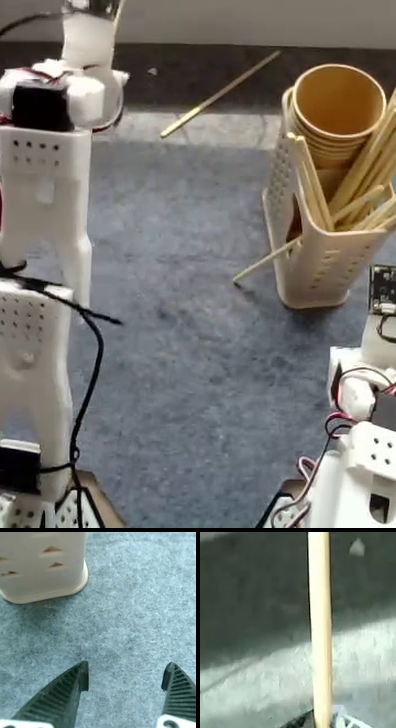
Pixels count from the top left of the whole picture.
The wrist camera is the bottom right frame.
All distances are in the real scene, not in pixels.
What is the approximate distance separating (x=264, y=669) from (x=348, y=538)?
117mm

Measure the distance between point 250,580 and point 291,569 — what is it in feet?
0.107

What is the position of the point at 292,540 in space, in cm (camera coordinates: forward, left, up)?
(32.2, 0.4, 6.9)

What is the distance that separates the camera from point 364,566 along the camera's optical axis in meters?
0.301

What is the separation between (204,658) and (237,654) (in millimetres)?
25

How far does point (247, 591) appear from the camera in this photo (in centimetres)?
31.6

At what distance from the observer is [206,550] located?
0.336 meters

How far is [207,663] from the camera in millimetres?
303

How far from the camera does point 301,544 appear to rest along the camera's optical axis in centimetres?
31.9

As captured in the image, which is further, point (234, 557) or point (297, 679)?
point (234, 557)

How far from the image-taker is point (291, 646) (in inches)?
11.56

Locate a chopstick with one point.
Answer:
(317, 581)

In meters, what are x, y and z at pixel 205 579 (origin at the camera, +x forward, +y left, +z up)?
(0.327, 0.071, 0.038)

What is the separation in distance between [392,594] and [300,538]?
85 mm

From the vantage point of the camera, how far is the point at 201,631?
31.3 cm

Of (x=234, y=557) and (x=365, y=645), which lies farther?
(x=234, y=557)

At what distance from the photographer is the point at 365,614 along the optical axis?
28.9 cm
